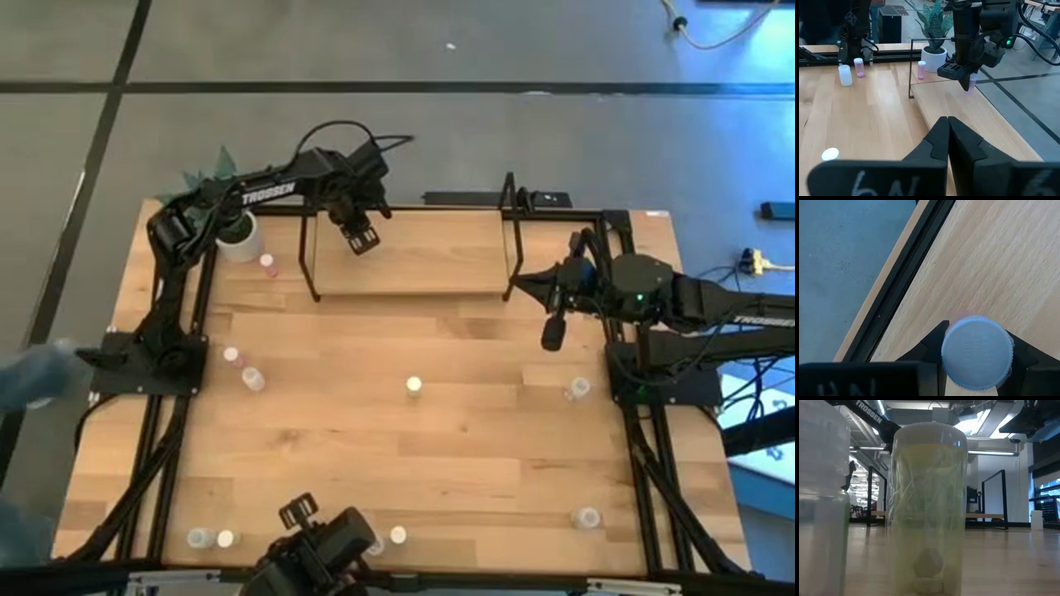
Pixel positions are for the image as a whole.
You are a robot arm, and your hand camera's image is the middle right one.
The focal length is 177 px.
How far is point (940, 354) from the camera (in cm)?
6.4
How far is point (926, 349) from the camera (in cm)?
6.9
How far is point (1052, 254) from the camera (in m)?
0.124
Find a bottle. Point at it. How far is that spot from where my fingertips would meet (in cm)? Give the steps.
Where the fingertips would meet: at (970, 330), depth ~ 11.0 cm
Bottle: at (977, 353), depth ~ 6.3 cm
Forward = object depth - fingertip depth = 6.3 - 11.0 = -4.7 cm
Right of the fingertips ~ -0.2 cm
Down from the fingertips ~ 0.0 cm
Distance = sqrt(forward**2 + right**2 + down**2) = sqrt((-4.7)**2 + (-0.2)**2 + 0.0**2) = 4.7 cm
